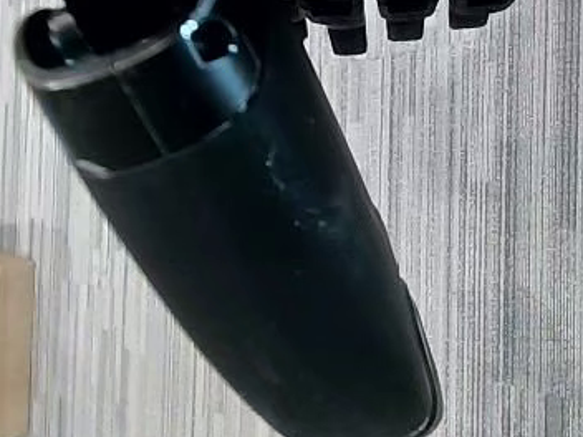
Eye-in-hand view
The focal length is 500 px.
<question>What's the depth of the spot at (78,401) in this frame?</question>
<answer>157.9 centimeters.</answer>
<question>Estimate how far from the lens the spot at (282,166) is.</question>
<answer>6.6 centimeters.</answer>
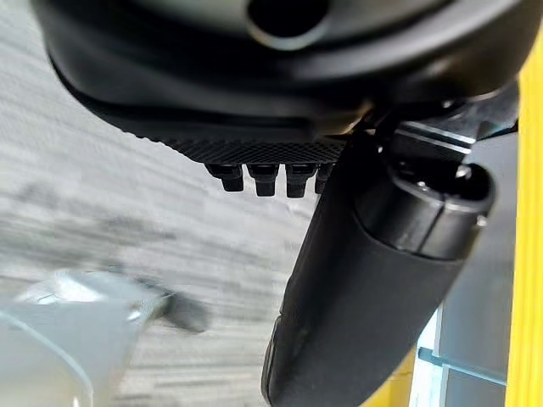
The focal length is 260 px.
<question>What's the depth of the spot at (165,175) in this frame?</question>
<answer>63.5 centimeters.</answer>
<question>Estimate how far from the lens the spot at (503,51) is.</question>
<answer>4.2 centimeters.</answer>
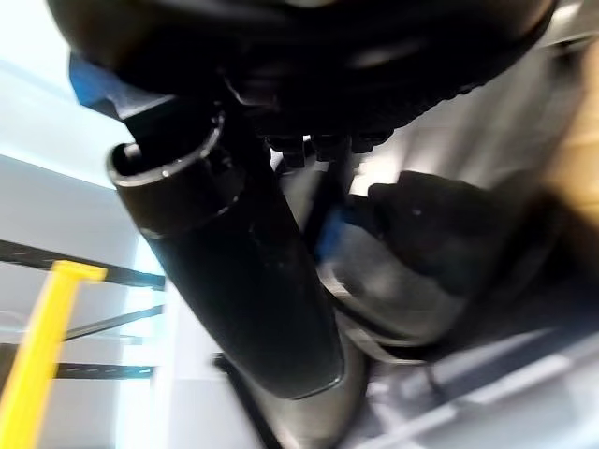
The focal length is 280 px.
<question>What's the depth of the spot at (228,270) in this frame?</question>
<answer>6.4 centimeters.</answer>
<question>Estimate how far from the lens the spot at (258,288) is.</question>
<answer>6.9 centimeters.</answer>
